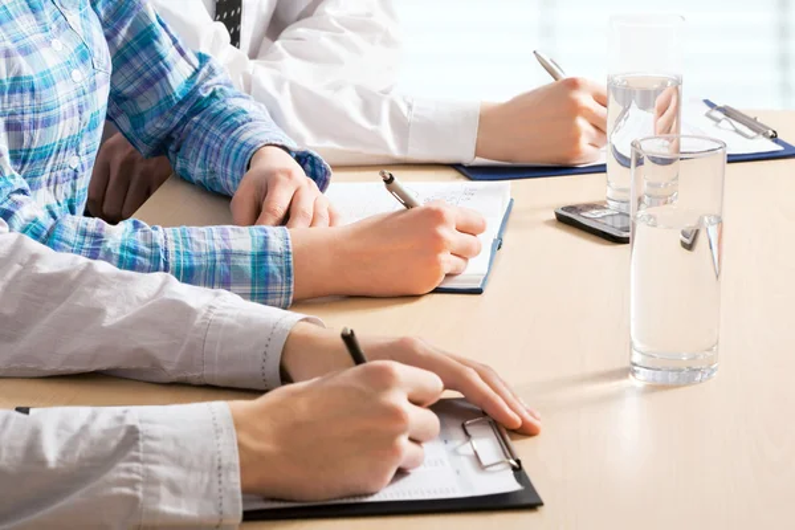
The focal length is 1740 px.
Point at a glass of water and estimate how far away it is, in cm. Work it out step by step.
Position in the image: (675, 257)
Endpoints: (672, 382), (677, 135)
Apparent span = √((677 − 672)² + (382 − 135)²) = 247 px
True span ≈ 17.2 cm
Depth = focal length × true span / apparent span = 1740 × 17.2 / 247 = 121.2 cm
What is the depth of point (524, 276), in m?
1.433
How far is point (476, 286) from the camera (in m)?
1.401
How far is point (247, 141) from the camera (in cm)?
167.3
